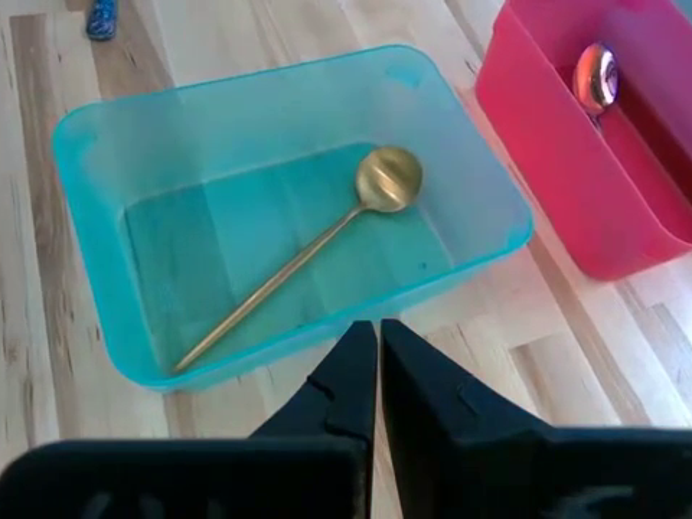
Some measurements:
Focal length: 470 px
Along the viewing direction, how far away is the spot at (672, 352)? Answer: about 282 millimetres
In three-dimensional space, how far apart are the spot at (209, 385) and the spot at (303, 150)? Answer: about 146 millimetres
Which is the more faraway one, the spot at (303, 150) or the spot at (389, 382)? Answer: the spot at (303, 150)
